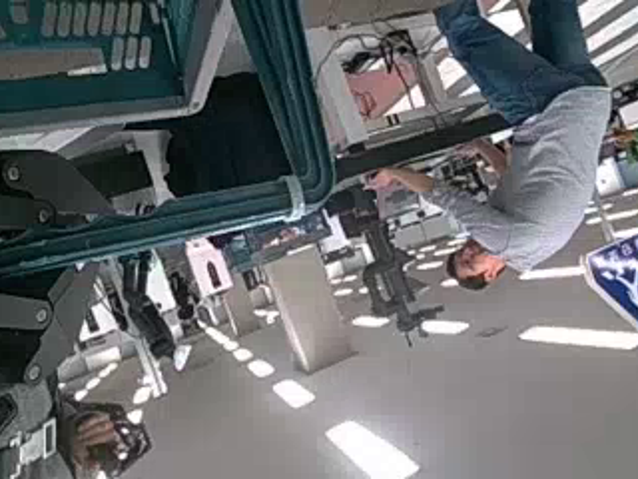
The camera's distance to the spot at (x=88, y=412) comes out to 2.9 ft.
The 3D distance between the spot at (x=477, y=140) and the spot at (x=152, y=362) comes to 7.2 ft.
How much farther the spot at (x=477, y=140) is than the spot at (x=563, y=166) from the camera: 1.8 ft.
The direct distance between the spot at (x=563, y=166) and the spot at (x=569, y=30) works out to 1.6 ft.
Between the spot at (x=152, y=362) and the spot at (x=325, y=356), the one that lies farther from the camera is the spot at (x=325, y=356).
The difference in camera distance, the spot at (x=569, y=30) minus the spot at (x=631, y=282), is -2.4 ft.
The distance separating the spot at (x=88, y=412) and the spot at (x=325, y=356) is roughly 18.0 ft.
